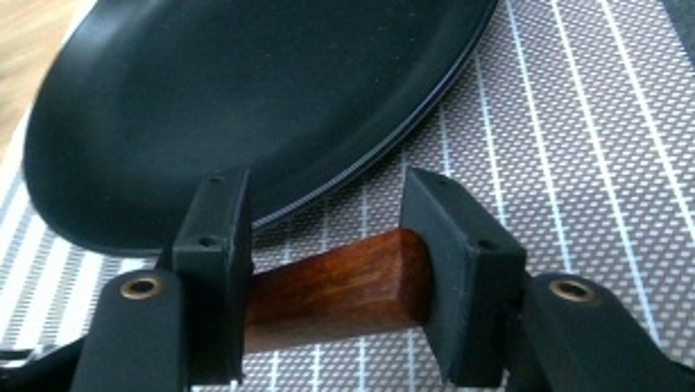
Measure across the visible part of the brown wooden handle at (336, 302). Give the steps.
Real size: about 1.5 cm
Edge pixels: (329, 253), (342, 338)
Apparent size = sqrt((342 - 329)^2 + (338 - 253)^2) = 86 px
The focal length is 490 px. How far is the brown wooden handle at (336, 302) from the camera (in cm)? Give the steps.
Depth = focal length * real size / apparent size = 490 * 1.5 / 86 = 8.5 cm
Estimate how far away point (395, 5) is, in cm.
17.9
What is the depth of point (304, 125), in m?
0.170
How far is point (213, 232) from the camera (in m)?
0.078
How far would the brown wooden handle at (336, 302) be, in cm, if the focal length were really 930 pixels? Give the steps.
Depth = focal length * real size / apparent size = 930 * 1.5 / 86 = 16.2 cm
